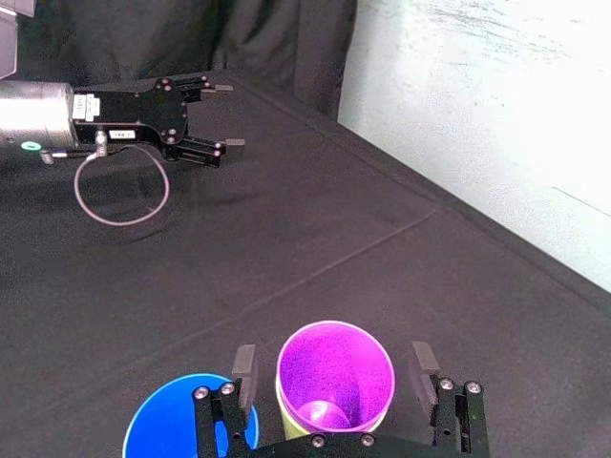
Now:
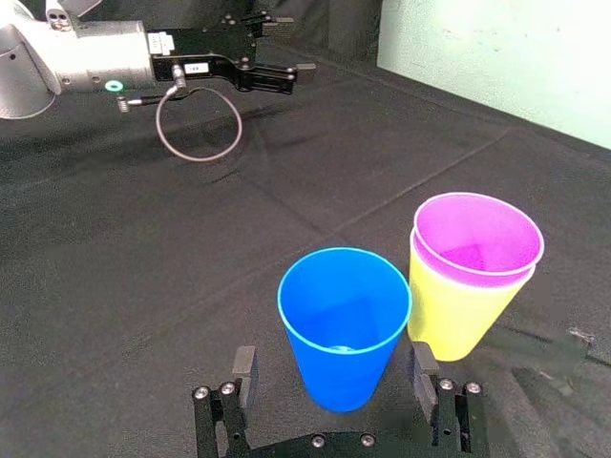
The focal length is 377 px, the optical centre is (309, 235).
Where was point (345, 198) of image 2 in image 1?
[262, 273]
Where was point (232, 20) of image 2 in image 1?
[168, 85]
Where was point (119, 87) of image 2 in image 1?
[37, 147]
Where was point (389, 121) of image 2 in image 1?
[327, 185]
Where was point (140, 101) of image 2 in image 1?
[66, 155]
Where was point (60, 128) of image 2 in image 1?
out of view
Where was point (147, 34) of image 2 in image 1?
[72, 97]
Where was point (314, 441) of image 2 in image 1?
on the gripper
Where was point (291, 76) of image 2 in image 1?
[217, 153]
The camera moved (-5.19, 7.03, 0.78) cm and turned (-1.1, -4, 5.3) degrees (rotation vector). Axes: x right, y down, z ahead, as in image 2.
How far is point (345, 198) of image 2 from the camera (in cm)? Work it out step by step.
Same point in image 1: (262, 273)
Lens distortion: small
Corrected for the turn = (262, 273) rotated by (1.1, 4, -5.3) degrees = (292, 268)
Disparity in y = 268 − 198 = 70 px
Pixels from centre = 268 − 235 = 33 px
Depth = (focal length × move down − pixels from centre × move ahead) ÷ disparity = (377 × 7.03 − 33 × 0.78) ÷ 70 = (2650.31 − 25.74) ÷ 70 = 2624.57 ÷ 70 = 37.5 cm
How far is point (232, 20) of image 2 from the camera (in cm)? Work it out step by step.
Same point in image 1: (168, 85)
Lens distortion: small
Corrected for the turn = (168, 85) rotated by (1.1, 4, -5.3) degrees = (183, 93)
Disparity in y = 93 − 20 = 73 px
Pixels from centre = 93 − 235 = -142 px
Depth = (focal length × move down − pixels from centre × move ahead) ÷ disparity = (377 × 7.03 − (-142) × 0.78) ÷ 73 = (2650.31 − (-110.76)) ÷ 73 = 2761.07 ÷ 73 = 37.8 cm
